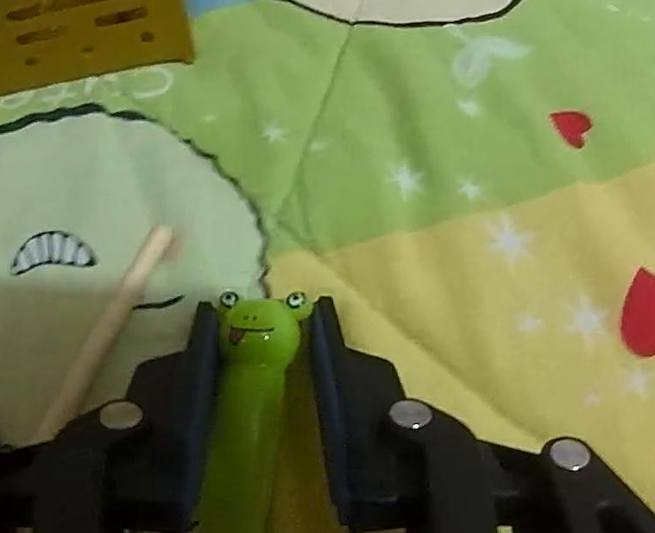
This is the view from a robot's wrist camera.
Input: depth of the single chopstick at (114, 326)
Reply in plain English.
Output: The z-distance from the camera to the single chopstick at (114, 326) is 126mm.
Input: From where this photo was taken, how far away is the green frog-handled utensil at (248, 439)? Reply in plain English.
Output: The green frog-handled utensil at (248, 439) is at a depth of 105mm.
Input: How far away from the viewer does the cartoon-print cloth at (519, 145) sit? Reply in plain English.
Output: Seen from the camera, the cartoon-print cloth at (519, 145) lies at a depth of 150mm.
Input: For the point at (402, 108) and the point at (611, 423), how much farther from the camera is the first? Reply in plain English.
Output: The front-to-back separation from the point at (611, 423) back to the point at (402, 108) is 45mm.
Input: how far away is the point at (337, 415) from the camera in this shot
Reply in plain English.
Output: The point at (337, 415) lies at roughly 85mm from the camera.
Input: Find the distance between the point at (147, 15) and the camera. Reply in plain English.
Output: From where the picture was taken, the point at (147, 15) is about 159mm away.
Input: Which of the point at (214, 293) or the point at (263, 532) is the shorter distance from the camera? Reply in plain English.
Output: For the point at (214, 293) versus the point at (263, 532), closer to the camera is the point at (263, 532).
